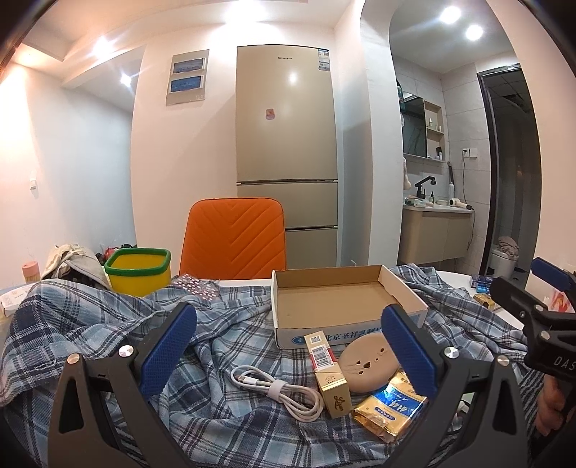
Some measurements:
The depth of the orange chair located at column 234, row 237 minus the depth of the blue plaid cloth located at column 108, row 324 comes out to 56.1 centimeters.
In the depth comparison of the round beige case located at column 367, row 360 and the fridge located at column 286, row 154, the closer one is the round beige case.
Between pixel column 164, row 199 and the shallow cardboard box located at column 338, row 298, the one that lies farther from the camera is pixel column 164, row 199.
The camera is separated from pixel column 141, row 163 by 136.8 centimeters.
The real-world distance between pixel column 141, row 163 and the orange chair located at column 234, row 237 is approximately 130.6 centimeters.
Of pixel column 253, row 152 and pixel column 229, row 263, the more distant from the viewpoint is pixel column 253, row 152.
